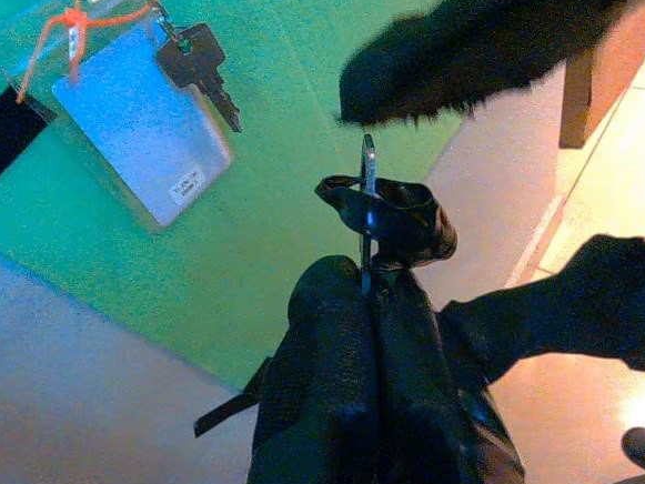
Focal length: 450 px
How far into the scene is pixel (544, 182), counting from the camera? A rough figure will do.
Answer: 82 centimetres.
Taking depth into account, what's the distance between pixel (600, 38) and pixel (252, 152)? A rough figure will do.
Answer: 20 centimetres.
What depth would a depth sensor at the camera report for pixel (387, 282)? A rough figure will do.
Answer: 9 centimetres.
farther from camera: pixel (91, 77) or pixel (600, 38)?
Answer: Pixel (91, 77).
Identify the one closer to the camera: pixel (107, 40) or pixel (252, 152).
Answer: Pixel (107, 40).
